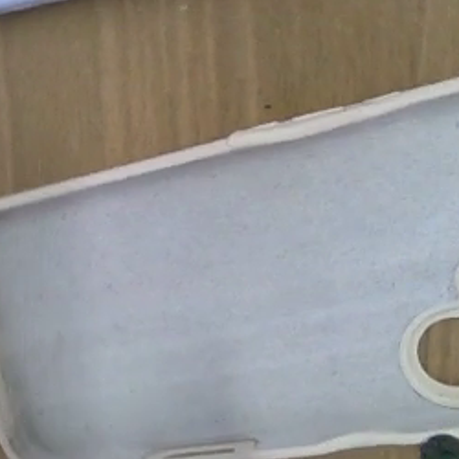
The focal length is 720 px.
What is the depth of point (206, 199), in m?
0.173
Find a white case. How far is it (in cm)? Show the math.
Pixel: (215, 303)
Edges: (254, 129), (332, 450)
Size in pixels = √((332 - 254)² + (450 - 129)²) = 330 px
Real size ≈ 8.0 cm
Depth = focal length · real size / size in pixels = 720 · 8.0 / 330 = 17.5 cm
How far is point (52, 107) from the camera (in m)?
0.185
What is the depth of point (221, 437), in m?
0.185
